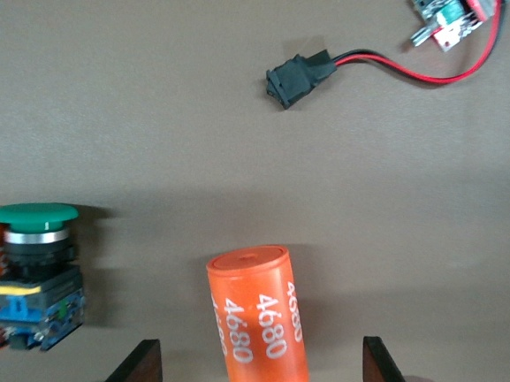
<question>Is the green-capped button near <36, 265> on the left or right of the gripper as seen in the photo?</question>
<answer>left</answer>
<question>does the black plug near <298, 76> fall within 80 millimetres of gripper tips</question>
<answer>nope</answer>
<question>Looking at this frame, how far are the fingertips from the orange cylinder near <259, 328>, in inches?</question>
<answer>0.5</answer>
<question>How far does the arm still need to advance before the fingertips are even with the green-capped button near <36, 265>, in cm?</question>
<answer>2.5</answer>
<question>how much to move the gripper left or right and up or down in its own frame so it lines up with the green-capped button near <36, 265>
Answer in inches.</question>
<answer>5.0 to the left, then 1.3 up</answer>
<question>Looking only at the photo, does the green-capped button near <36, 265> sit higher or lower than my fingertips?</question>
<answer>higher</answer>
